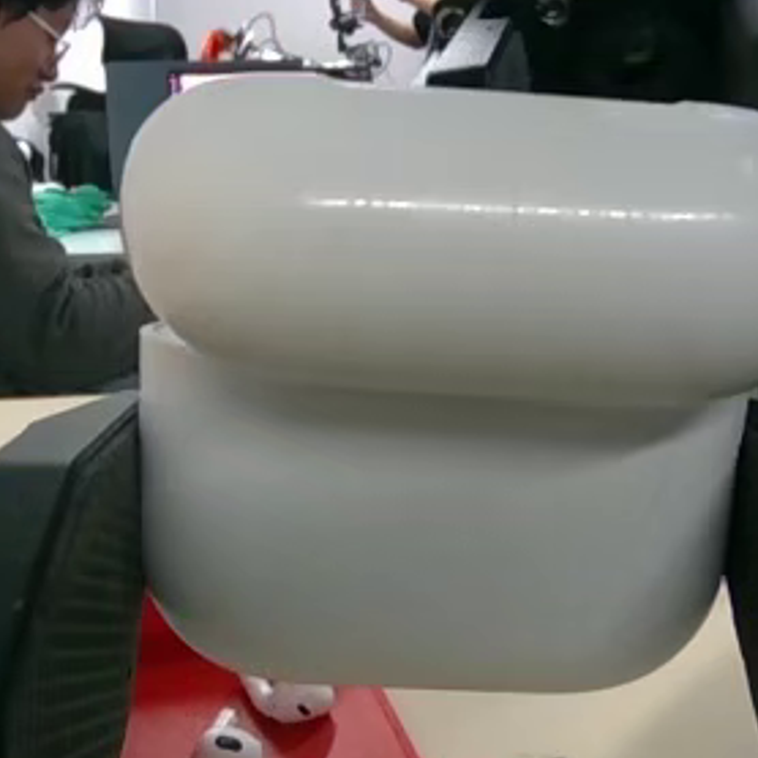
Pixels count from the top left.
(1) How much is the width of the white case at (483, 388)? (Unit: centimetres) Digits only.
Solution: 5.1
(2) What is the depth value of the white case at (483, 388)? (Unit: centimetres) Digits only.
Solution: 8.3
